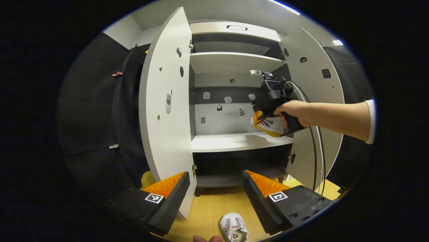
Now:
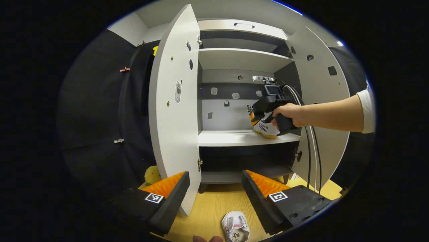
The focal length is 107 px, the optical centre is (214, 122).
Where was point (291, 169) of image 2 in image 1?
[285, 171]
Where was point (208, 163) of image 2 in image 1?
[203, 168]
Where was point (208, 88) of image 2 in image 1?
[201, 93]
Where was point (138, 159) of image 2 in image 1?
[134, 164]
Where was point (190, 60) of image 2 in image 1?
[181, 67]
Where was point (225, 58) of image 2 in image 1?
[216, 62]
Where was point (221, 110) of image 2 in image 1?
[214, 115]
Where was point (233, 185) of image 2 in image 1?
[229, 188]
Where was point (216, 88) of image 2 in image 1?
[208, 93]
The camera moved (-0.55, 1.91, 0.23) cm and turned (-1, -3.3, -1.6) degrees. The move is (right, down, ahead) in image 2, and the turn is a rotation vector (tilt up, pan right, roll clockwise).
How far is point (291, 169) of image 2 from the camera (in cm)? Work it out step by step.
Match in image 1: (285, 171)
Lens distortion: too large to triangulate
Depth ≈ 39.4 cm
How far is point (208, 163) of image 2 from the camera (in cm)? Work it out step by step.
Match in image 1: (203, 168)
Lens distortion: too large to triangulate
Depth ≈ 57.2 cm
